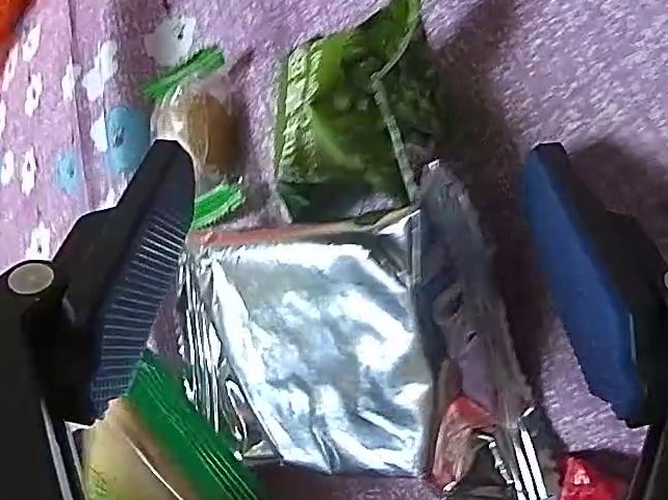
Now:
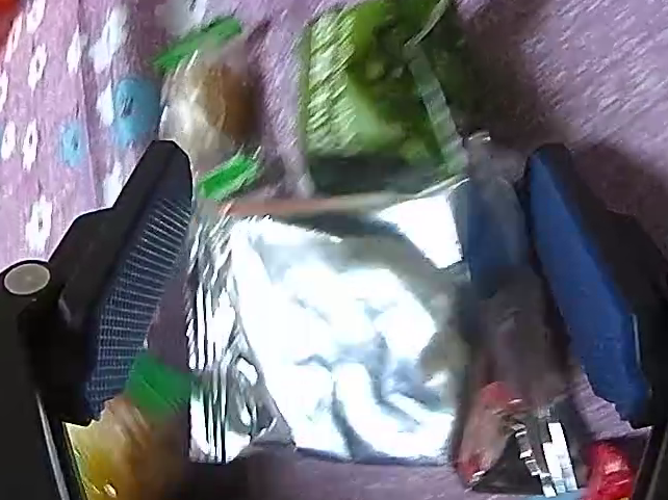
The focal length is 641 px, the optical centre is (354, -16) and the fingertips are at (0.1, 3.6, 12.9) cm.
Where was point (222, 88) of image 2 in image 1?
[206, 118]
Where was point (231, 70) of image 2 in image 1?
[215, 99]
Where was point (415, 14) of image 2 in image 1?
[385, 46]
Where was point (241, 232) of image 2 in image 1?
[220, 262]
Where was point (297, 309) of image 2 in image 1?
[274, 332]
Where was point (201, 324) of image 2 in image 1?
[191, 347]
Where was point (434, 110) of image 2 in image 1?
[395, 141]
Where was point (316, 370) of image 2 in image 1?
[295, 389]
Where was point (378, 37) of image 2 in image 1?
[345, 71]
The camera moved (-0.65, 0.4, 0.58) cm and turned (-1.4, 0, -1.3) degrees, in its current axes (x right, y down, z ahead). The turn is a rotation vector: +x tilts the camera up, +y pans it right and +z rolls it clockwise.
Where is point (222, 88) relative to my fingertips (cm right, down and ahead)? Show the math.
In image 1: (206, 118)
Lens distortion: too large to triangulate
Estimated depth ≈ 17.8 cm
Right of the camera ≈ -3.8 cm
Down from the camera ≈ 3.0 cm
From the fingertips = (right, down, depth) - fingertips = (-3.8, 3.0, 17.8) - (0.1, 3.6, 12.9) = (-3.9, -0.6, 4.9) cm
Would closing now pinch that exact spot? no
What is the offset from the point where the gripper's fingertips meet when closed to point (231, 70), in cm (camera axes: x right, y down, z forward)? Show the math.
In image 1: (215, 99)
Lens distortion: too large to triangulate
Estimated depth ≈ 18.2 cm
Right of the camera = (x - centre x) × depth / focal length = (231 - 354) × 18.2 / 641 = -3.5 cm
Down from the camera = (y - centre y) × depth / focal length = (70 - (-16)) × 18.2 / 641 = 2.4 cm
From the fingertips = (right, down, depth) - fingertips = (-3.5, 2.4, 18.2) - (0.1, 3.6, 12.9) = (-3.6, -1.2, 5.3) cm
Would closing now pinch that exact spot? no
